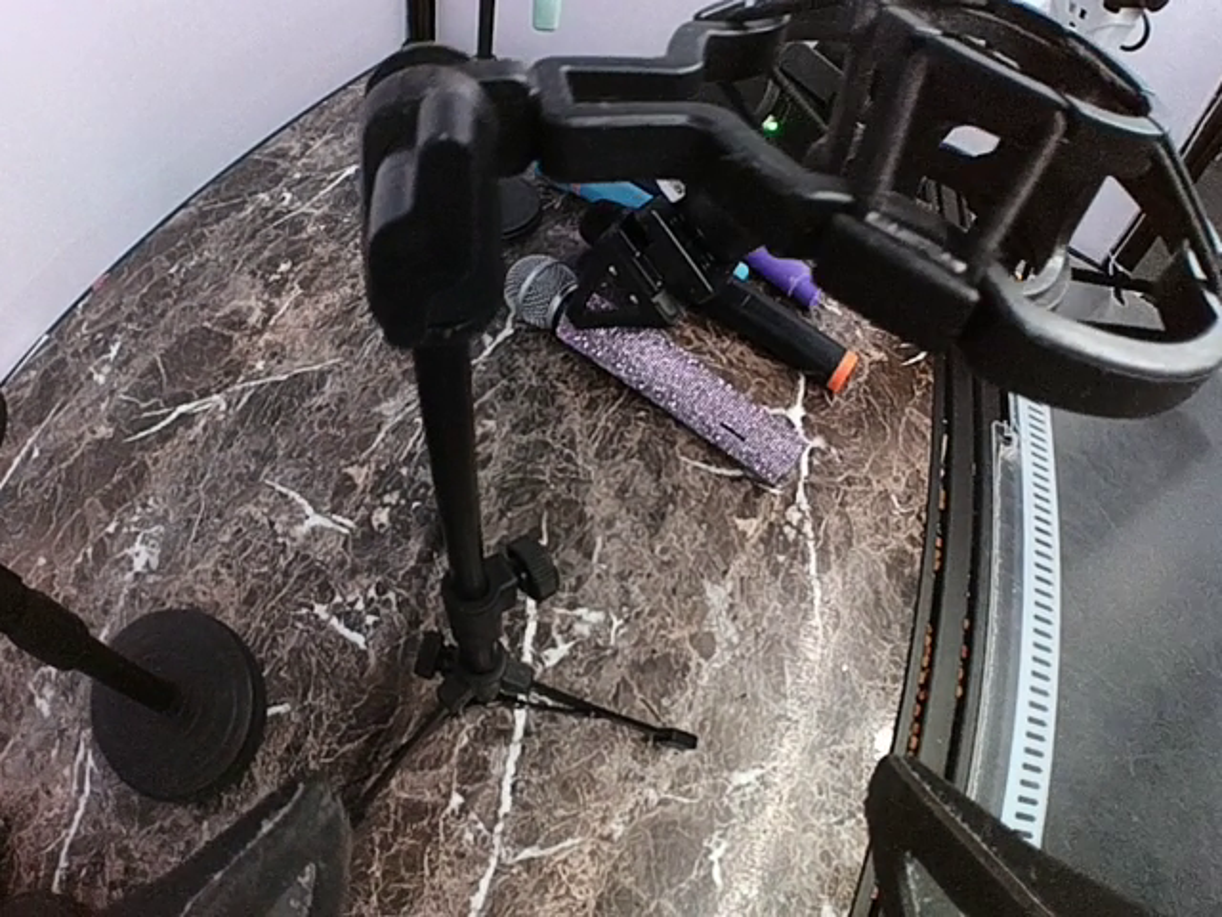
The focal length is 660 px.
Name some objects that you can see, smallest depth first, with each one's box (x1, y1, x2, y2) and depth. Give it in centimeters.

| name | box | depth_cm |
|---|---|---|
| black round base stand | [92, 609, 267, 802] | 27.6 |
| black microphone | [699, 279, 859, 394] | 46.8 |
| black round base stand | [498, 176, 542, 241] | 53.4 |

